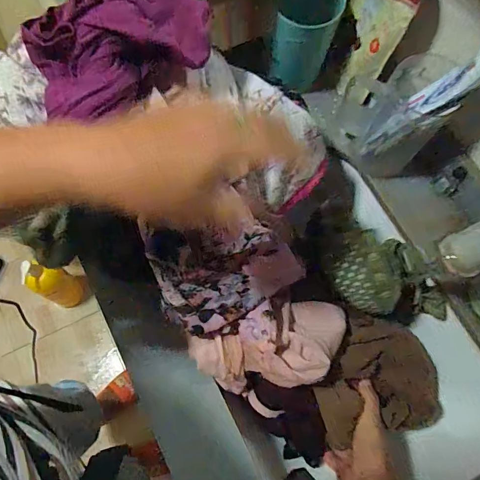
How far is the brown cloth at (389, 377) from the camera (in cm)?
45.3
